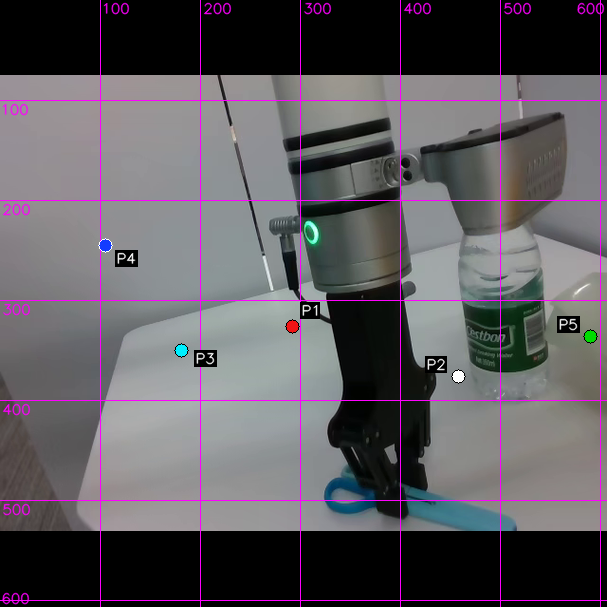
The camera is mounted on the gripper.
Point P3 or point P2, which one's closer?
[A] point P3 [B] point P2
[B] point P2
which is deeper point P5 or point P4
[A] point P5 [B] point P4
[B] point P4
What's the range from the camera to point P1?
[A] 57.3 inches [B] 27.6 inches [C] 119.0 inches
[B] 27.6 inches
